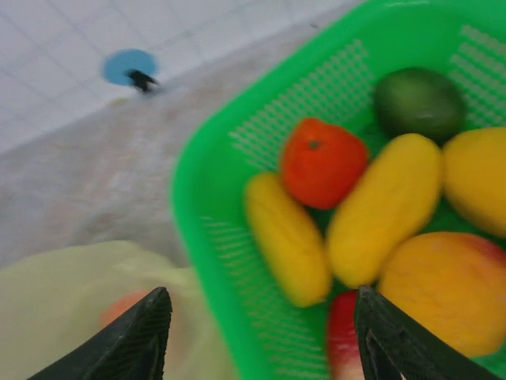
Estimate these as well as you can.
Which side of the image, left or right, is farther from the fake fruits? Left
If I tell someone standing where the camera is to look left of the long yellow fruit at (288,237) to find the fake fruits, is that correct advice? No
